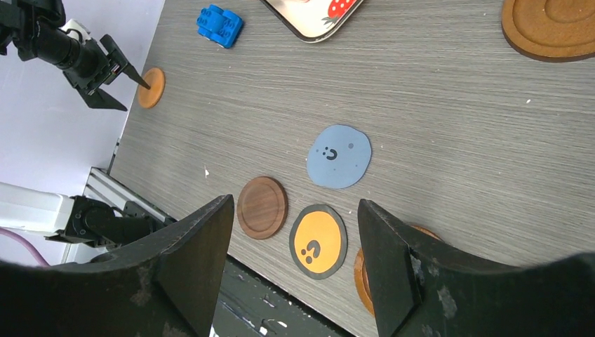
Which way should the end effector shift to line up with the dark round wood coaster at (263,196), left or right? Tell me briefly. For the dark round wood coaster at (263,196), it's left.
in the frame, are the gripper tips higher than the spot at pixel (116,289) Yes.
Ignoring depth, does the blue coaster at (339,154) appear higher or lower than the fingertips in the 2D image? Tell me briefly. In the 2D image, the blue coaster at (339,154) appears higher than the fingertips.
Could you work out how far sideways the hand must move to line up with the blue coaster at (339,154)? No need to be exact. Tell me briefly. Roughly 54mm right for the blue coaster at (339,154).
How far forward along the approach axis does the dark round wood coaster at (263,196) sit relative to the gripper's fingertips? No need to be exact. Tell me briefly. About 163mm.
